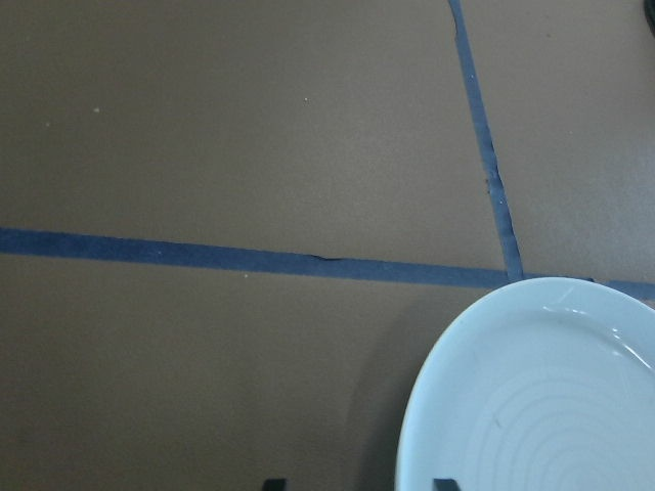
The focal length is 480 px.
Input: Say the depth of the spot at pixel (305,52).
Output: It's 27 centimeters away.
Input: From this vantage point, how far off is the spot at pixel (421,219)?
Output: 24 centimeters, roughly.
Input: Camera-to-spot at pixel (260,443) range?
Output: About 18 centimeters.
